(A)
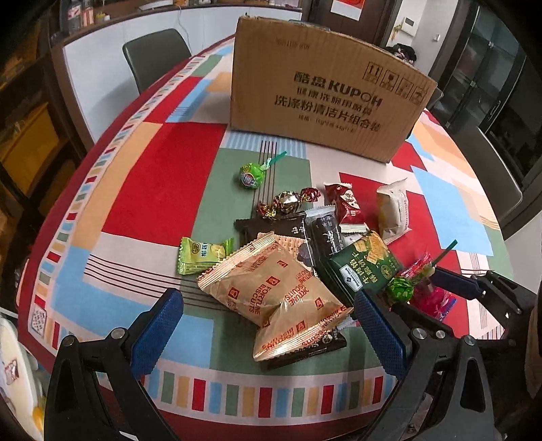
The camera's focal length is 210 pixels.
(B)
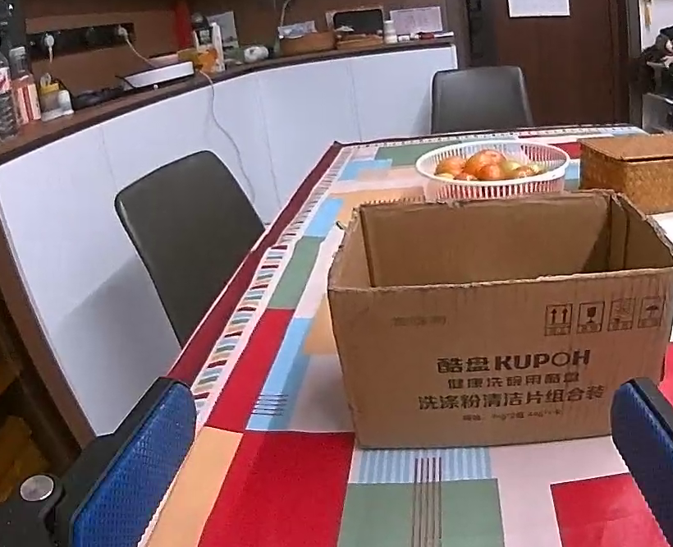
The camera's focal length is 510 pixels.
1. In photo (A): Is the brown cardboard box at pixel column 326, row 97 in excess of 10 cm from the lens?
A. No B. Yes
B. Yes
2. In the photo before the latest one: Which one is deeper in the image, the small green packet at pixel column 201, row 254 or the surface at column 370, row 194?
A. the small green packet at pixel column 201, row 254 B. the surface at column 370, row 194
B. the surface at column 370, row 194
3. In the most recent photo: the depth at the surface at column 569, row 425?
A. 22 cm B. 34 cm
B. 34 cm
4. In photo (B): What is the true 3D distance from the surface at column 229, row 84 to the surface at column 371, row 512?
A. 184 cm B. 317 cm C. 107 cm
A. 184 cm
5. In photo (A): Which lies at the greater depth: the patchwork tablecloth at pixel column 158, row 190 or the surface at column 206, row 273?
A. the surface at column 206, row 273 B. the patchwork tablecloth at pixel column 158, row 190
B. the patchwork tablecloth at pixel column 158, row 190
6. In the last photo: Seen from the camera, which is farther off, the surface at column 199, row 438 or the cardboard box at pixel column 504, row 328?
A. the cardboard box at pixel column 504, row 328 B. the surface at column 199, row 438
B. the surface at column 199, row 438
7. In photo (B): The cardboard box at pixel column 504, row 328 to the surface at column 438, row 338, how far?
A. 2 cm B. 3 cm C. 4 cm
C. 4 cm
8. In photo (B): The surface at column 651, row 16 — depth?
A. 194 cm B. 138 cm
A. 194 cm
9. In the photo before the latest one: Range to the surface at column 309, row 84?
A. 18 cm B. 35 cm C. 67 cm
A. 18 cm
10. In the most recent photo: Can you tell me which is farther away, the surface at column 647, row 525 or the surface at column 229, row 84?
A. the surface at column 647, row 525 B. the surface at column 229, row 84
B. the surface at column 229, row 84
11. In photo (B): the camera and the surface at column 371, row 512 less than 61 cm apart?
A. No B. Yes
B. Yes
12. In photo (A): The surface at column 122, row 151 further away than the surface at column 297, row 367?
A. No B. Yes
B. Yes
